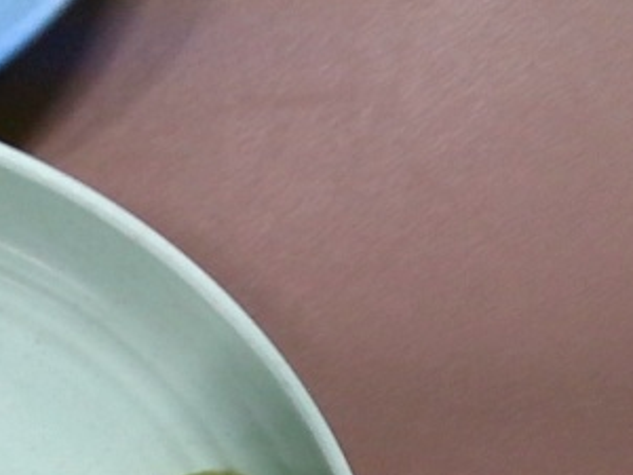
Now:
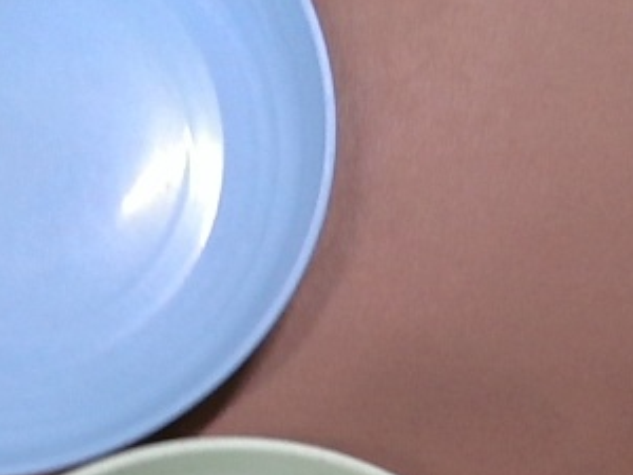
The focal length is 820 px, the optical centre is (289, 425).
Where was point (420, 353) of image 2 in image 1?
[286, 88]
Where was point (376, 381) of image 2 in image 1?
[209, 114]
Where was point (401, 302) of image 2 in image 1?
[271, 5]
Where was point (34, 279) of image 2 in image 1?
out of view
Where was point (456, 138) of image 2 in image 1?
out of view
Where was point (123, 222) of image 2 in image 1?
out of view
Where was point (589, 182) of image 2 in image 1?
out of view
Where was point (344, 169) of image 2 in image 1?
out of view
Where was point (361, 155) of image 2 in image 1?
out of view
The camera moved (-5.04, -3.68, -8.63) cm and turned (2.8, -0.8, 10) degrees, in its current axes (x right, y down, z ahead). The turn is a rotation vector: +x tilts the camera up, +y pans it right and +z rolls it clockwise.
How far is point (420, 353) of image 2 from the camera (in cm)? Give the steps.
In image 1: (286, 88)
Lens distortion: small
Corrected for the turn = (286, 88) rotated by (-2.8, 0.8, -10) degrees = (243, 138)
Disparity in y = 138 - 353 = -215 px
Pixels from centre = 138 - 425 = -287 px
Depth = (focal length * move down - pixels from centre * move ahead) / disparity = (820 * (-3.68) - (-287) * (-8.63)) / (-215) = (-3017.6 - 2476.81) / (-215) = -5494.41 / (-215) = 25.6 cm
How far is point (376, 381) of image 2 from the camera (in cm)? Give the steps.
In image 1: (209, 114)
Lens distortion: small
Corrected for the turn = (209, 114) rotated by (-2.8, 0.8, -10) degrees = (173, 176)
Disparity in y = 176 - 381 = -205 px
Pixels from centre = 176 - 425 = -249 px
Depth = (focal length * move down - pixels from centre * move ahead) / disparity = (820 * (-3.68) - (-249) * (-8.63)) / (-205) = (-3017.6 - 2148.87) / (-205) = -5166.47 / (-205) = 25.2 cm
